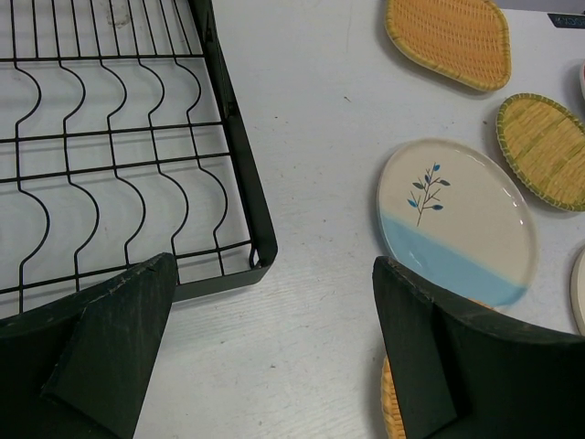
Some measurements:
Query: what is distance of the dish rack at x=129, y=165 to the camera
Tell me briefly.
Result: Roughly 0.316 m from the viewpoint.
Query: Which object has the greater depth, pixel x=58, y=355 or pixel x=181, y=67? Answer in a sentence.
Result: Pixel x=181, y=67, it's more distant.
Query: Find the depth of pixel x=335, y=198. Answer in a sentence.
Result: It's about 0.377 m away.
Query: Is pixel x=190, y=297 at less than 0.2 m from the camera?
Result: No
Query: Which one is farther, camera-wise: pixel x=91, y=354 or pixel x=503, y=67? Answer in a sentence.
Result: Pixel x=503, y=67, it's more distant.
